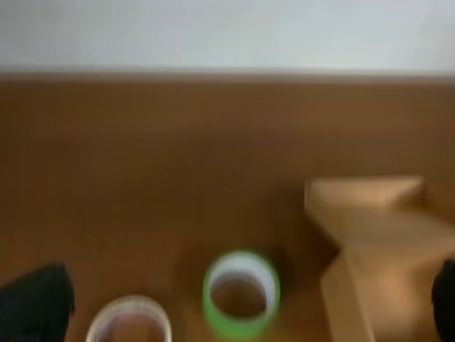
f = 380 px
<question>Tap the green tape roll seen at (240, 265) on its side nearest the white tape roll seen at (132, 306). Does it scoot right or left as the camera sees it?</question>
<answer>Right.</answer>
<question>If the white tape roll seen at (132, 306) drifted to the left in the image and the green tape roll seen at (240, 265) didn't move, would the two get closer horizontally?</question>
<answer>No.</answer>
